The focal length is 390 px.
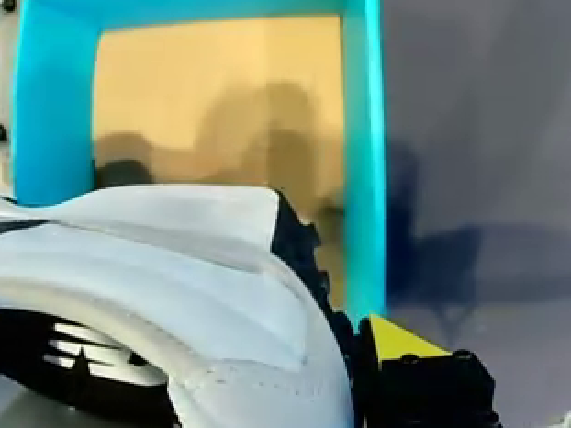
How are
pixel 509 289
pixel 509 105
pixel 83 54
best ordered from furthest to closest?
pixel 509 289
pixel 509 105
pixel 83 54

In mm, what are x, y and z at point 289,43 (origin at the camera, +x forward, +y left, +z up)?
(373, -1, 175)

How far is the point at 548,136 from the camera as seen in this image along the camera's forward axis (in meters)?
0.389

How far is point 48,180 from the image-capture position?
316mm

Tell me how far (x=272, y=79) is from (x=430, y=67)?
17.3 cm

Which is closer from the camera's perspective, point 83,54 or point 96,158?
point 83,54

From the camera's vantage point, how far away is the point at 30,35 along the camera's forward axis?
257 mm

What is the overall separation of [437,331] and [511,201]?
181mm

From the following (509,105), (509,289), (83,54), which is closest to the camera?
(83,54)

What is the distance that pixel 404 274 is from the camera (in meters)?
0.421

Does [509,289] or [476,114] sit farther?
[509,289]

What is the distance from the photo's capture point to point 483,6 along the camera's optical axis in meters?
0.364

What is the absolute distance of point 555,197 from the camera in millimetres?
402

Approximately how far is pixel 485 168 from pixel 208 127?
310 millimetres

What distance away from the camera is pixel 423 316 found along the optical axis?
43.0 centimetres

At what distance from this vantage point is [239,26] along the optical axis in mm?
372

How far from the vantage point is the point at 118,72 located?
38.1 centimetres

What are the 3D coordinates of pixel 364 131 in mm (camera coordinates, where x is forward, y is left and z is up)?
(284, -59, 62)

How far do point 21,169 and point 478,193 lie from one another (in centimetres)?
46.4

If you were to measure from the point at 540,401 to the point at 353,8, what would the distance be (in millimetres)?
604

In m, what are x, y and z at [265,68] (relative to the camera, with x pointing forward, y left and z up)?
(0.379, 0.023, 0.147)

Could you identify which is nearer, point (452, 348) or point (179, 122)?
point (179, 122)

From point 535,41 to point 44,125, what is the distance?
1.800 ft
